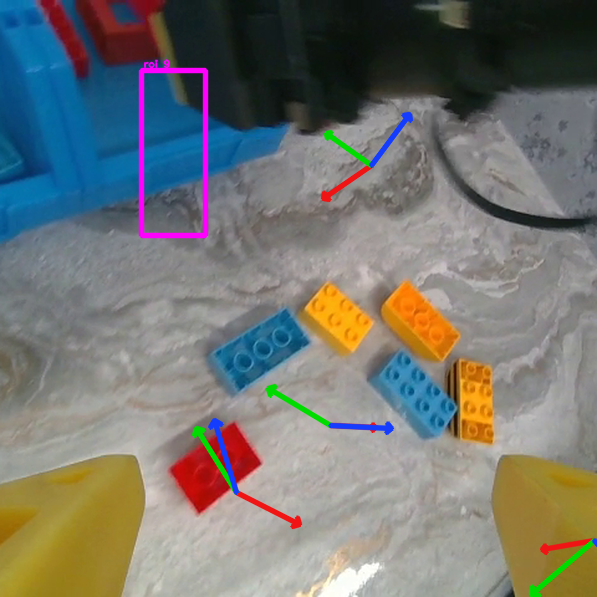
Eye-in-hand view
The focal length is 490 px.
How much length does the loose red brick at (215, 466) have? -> Estimated 4.6cm.
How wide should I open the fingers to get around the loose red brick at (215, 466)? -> I'd estimate 3.1cm.
